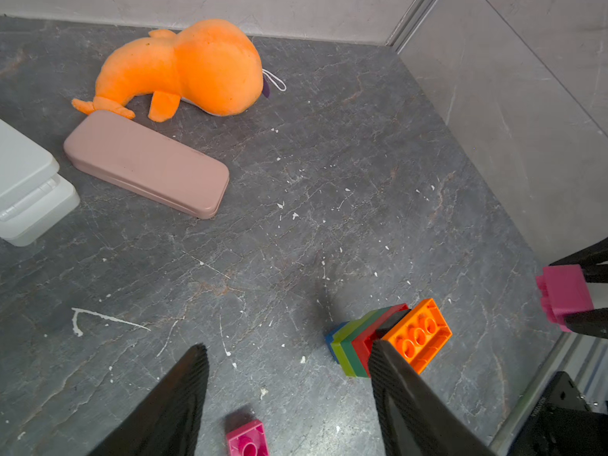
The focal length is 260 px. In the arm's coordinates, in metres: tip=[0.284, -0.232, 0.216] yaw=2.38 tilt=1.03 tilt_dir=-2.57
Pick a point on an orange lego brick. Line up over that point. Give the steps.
Orange lego brick: at (418, 337)
Where the gripper would land: (216, 369)
Gap right in the image ≈ 0.141 m
Gap up in the image ≈ 0.020 m
Image right, in the arm's axes = (cos(yaw), sin(yaw)) = (cos(2.38), sin(2.38)) = (-0.724, 0.690)
Image up, in the arm's axes = (-sin(yaw), cos(yaw)) = (-0.690, -0.724)
Move = gap right × image right + gap up × image up = 0.141 × (-0.724, 0.690) + 0.020 × (-0.690, -0.724) = (-0.116, 0.083) m
Target = tip + move = (0.284, -0.232) + (-0.116, 0.083) = (0.168, -0.149) m
Distance to move = √((-0.116)² + 0.083²) = 0.143 m
Already lined up (within 0.02 m)? 0.143 ≥ 0.02, so no
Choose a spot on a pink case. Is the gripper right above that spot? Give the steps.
Pink case: at (118, 151)
Where the gripper would land: (216, 369)
Gap right in the image ≈ -0.132 m
Gap up in the image ≈ 0.189 m
Image right, in the arm's axes = (cos(yaw), sin(yaw)) = (cos(2.38), sin(2.38)) = (-0.724, 0.690)
Image up, in the arm's axes = (-sin(yaw), cos(yaw)) = (-0.690, -0.724)
Move = gap right × image right + gap up × image up = -0.132 × (-0.724, 0.690) + 0.189 × (-0.690, -0.724) = (-0.035, -0.228) m
Target = tip + move = (0.284, -0.232) + (-0.035, -0.228) = (0.249, -0.460) m
Distance to move = √((-0.035)² + (-0.228)²) = 0.231 m
Lined up (within 0.02 m)? 0.231 ≥ 0.02, so no
